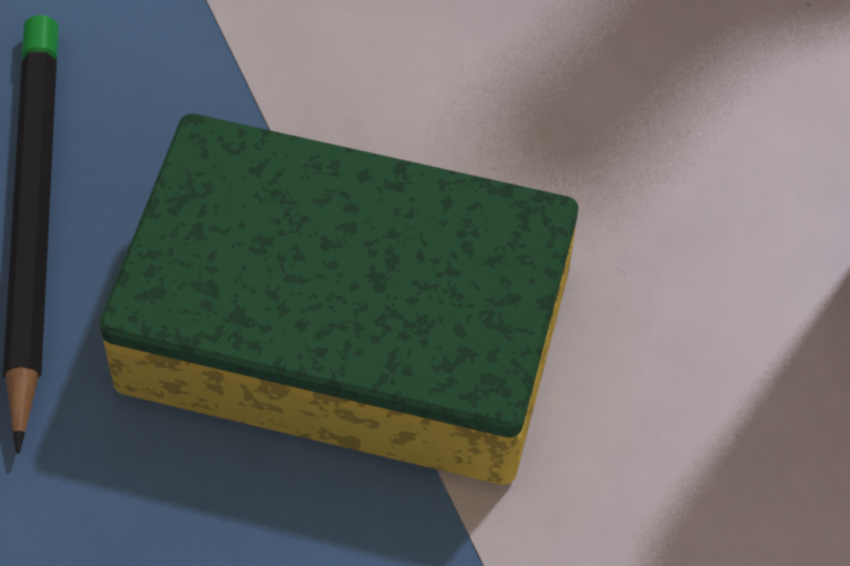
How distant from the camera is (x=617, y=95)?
0.475m

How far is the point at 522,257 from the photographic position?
1.366ft

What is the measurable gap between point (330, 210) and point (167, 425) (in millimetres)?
57

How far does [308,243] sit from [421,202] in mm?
26

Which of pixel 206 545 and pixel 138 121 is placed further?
pixel 138 121

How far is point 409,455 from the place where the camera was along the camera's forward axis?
0.417 meters

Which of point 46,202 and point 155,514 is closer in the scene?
point 155,514

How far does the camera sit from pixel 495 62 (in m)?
0.479

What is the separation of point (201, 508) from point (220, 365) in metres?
0.032

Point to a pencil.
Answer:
[30,220]

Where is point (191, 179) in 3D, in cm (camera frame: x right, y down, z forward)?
(-4.9, -2.2, 42.5)

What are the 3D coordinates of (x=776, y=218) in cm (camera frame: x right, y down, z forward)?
(8.0, -1.5, 45.7)

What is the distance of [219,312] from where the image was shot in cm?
40.8

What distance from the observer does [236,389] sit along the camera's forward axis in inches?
16.22

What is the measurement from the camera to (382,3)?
48.8 centimetres

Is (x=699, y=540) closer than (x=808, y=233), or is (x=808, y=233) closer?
(x=699, y=540)

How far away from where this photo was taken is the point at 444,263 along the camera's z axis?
1.362 feet

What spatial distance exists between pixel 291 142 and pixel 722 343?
104 mm
